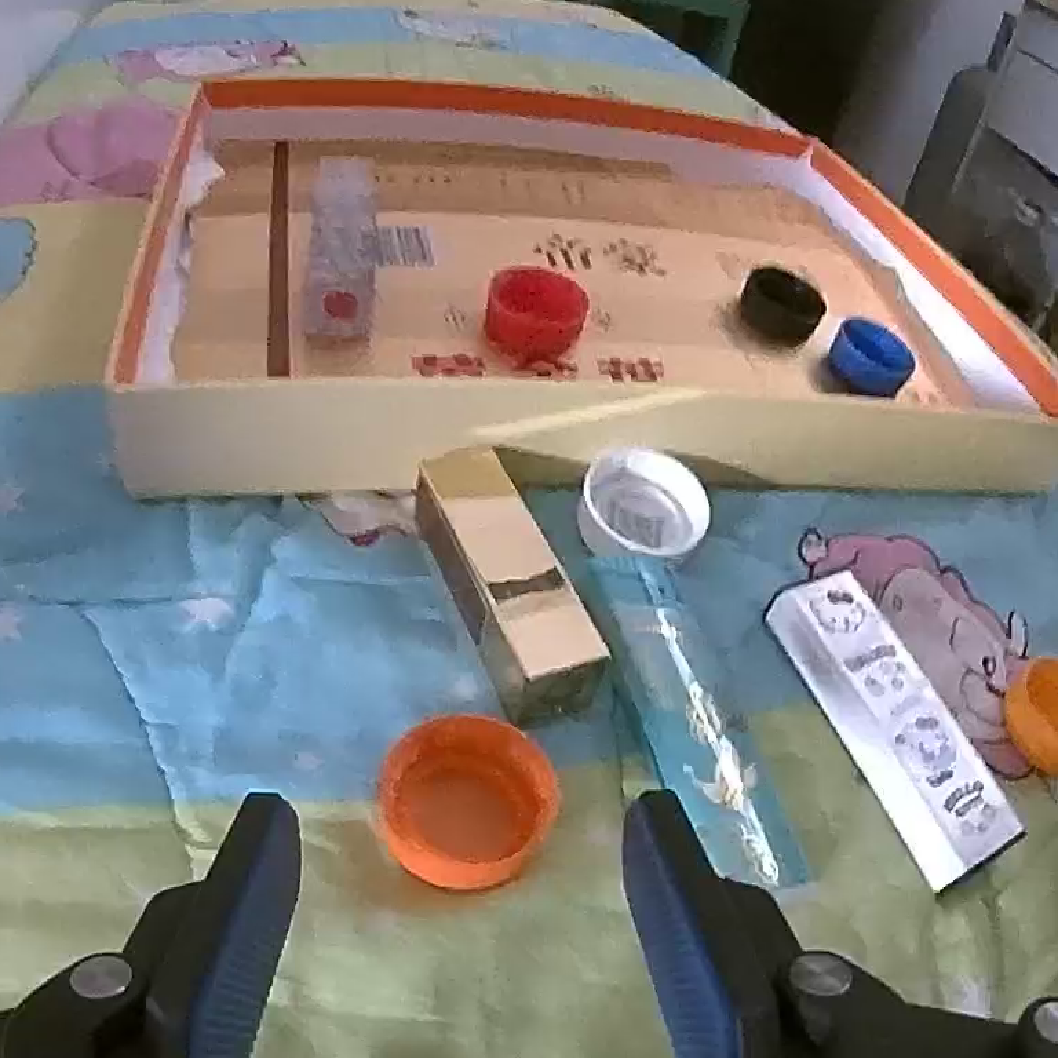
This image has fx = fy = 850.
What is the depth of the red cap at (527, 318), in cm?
25.0
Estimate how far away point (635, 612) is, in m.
0.17
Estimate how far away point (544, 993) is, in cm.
13.1
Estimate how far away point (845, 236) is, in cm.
34.1
